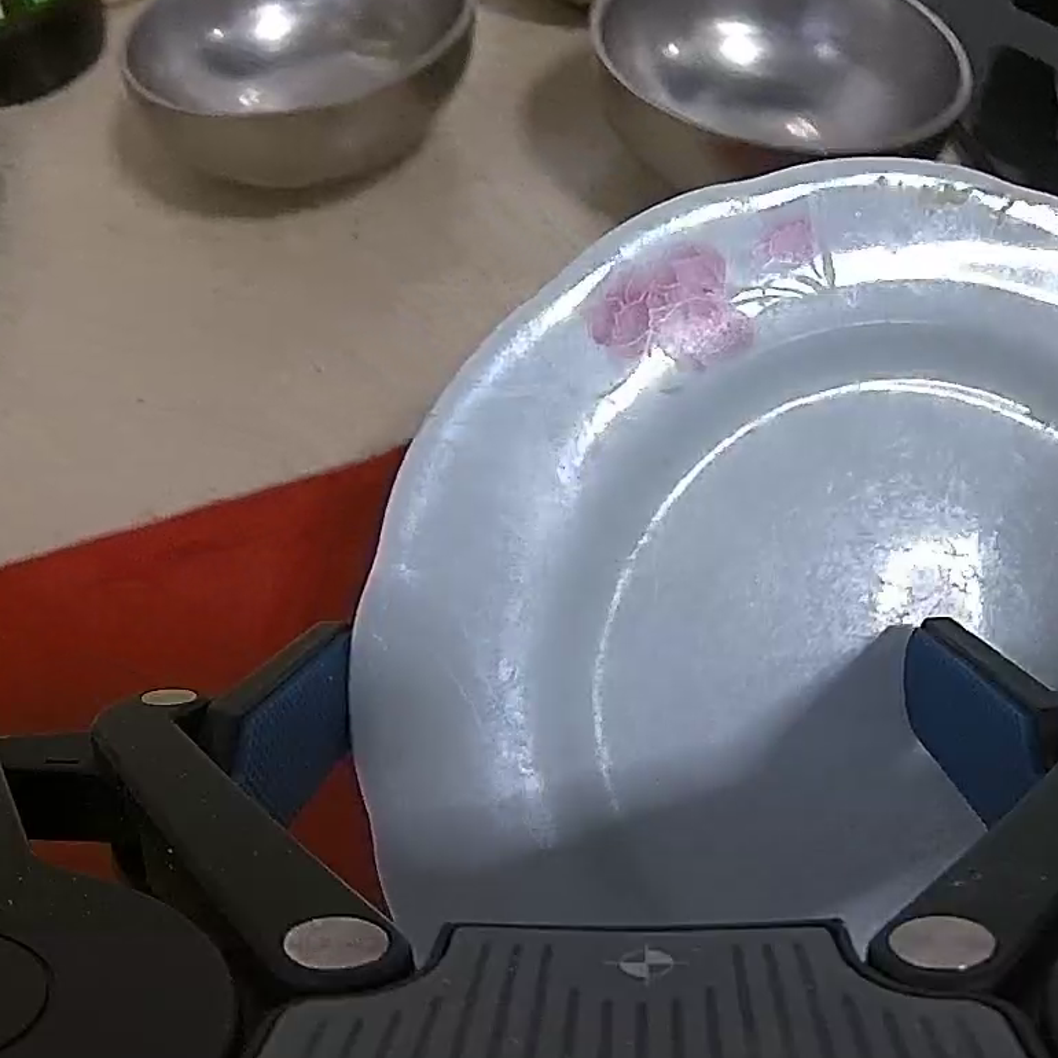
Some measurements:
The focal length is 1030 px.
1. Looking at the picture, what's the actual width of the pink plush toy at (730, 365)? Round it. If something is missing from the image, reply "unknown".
unknown
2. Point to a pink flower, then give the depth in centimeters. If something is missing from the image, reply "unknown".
(675, 308), 15cm
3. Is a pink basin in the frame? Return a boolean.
False
